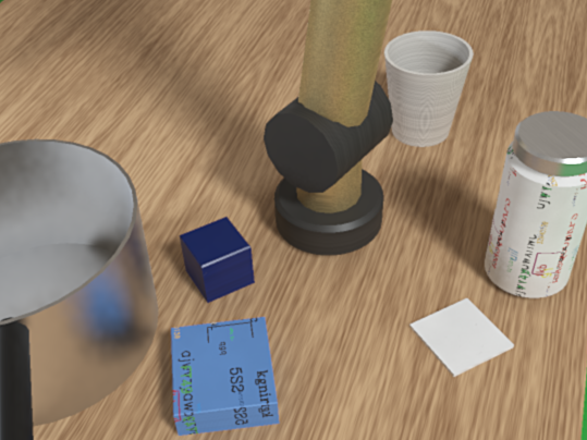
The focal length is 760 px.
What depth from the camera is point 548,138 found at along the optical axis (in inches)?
21.10

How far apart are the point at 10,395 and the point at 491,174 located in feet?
1.613

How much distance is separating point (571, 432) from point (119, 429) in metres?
0.313

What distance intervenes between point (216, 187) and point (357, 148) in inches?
7.26

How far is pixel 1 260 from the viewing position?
656 millimetres

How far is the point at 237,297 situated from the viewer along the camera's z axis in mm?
621

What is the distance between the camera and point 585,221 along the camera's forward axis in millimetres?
566

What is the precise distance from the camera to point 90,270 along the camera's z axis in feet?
2.113

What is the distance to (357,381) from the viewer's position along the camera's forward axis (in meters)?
0.556

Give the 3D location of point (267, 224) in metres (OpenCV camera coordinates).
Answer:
(-0.024, 0.004, 0.686)

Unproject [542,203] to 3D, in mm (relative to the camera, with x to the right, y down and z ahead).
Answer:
(173, -11, 541)

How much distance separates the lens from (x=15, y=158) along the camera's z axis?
0.607m

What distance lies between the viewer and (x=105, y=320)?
0.510 metres

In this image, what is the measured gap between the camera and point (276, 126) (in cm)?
59.5

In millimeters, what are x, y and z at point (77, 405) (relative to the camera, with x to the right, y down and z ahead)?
(-157, 135, 536)
